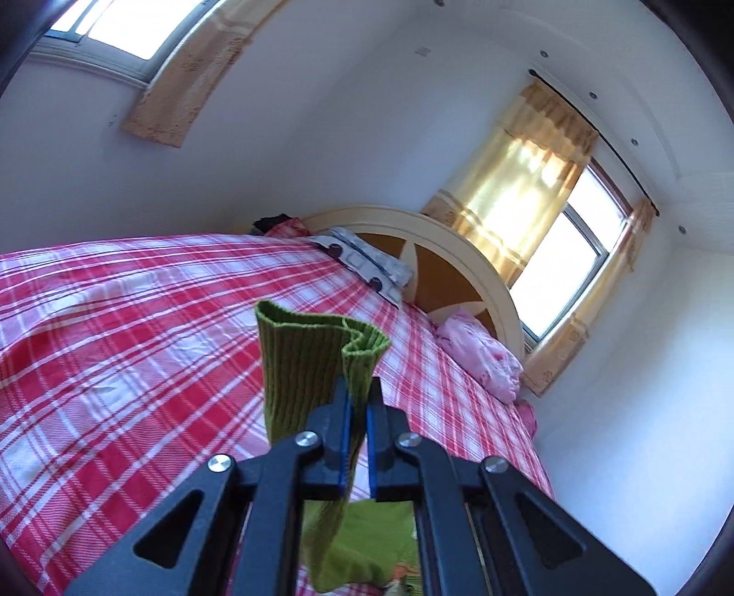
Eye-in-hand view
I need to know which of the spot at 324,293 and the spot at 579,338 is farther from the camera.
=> The farther one is the spot at 579,338.
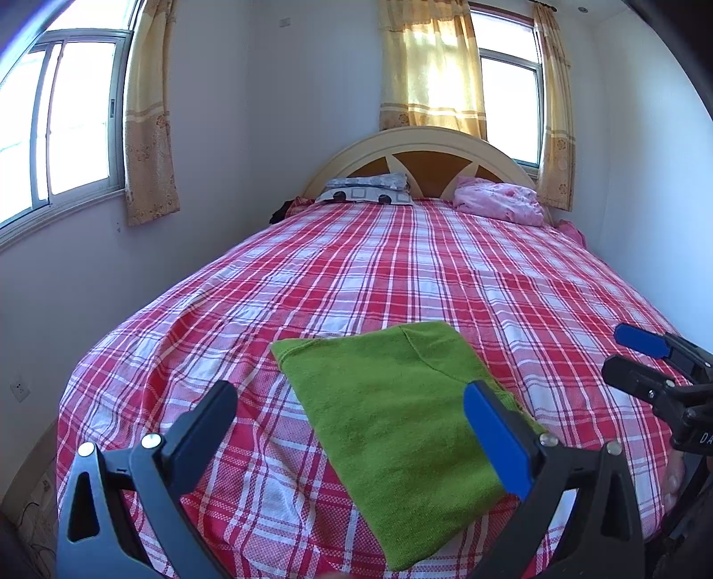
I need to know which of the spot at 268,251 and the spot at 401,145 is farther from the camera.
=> The farther one is the spot at 401,145.
